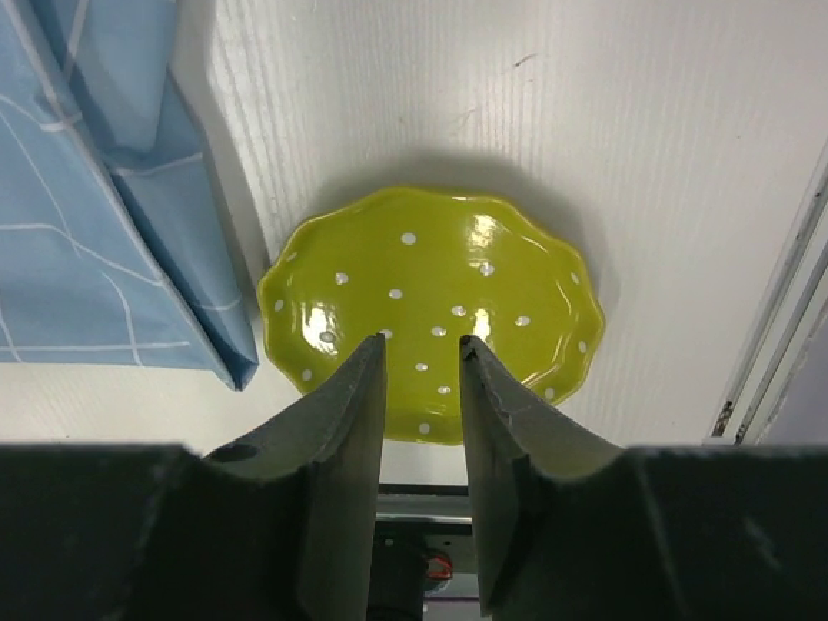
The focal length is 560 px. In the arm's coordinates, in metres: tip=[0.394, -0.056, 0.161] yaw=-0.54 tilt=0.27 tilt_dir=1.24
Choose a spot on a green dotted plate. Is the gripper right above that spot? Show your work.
Green dotted plate: pixel (421, 266)
Going straight down, the gripper lands at: (440, 133)
Error right in the image ~ -0.009 m
Error up in the image ~ -0.073 m
Image right, in the arm's axes = (cos(yaw), sin(yaw)) = (cos(-0.54), sin(-0.54)) = (0.858, -0.514)
Image up, in the arm's axes = (-sin(yaw), cos(yaw)) = (0.514, 0.858)
Move = error right * image right + error up * image up = -0.009 * (0.858, -0.514) + (-0.073) * (0.514, 0.858) = (-0.045, -0.058) m
Goal = tip + move = (0.394, -0.056) + (-0.045, -0.058) = (0.349, -0.114) m
Distance to move = sqrt((-0.045)**2 + (-0.058)**2) = 0.073 m
Lined up (within 0.02 m)? 0.073 >= 0.02, so no
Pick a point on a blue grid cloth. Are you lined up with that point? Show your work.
Blue grid cloth: pixel (100, 259)
Going straight down, the gripper lands at: (440, 133)
Error right in the image ~ -0.183 m
Error up in the image ~ -0.068 m
Image right, in the arm's axes = (cos(yaw), sin(yaw)) = (cos(-0.54), sin(-0.54)) = (0.858, -0.514)
Image up, in the arm's axes = (-sin(yaw), cos(yaw)) = (0.514, 0.858)
Move = error right * image right + error up * image up = -0.183 * (0.858, -0.514) + (-0.068) * (0.514, 0.858) = (-0.192, 0.036) m
Goal = tip + move = (0.394, -0.056) + (-0.192, 0.036) = (0.202, -0.020) m
Distance to move = sqrt((-0.192)**2 + 0.036**2) = 0.195 m
Lined up (within 0.02 m)? 0.195 >= 0.02, so no
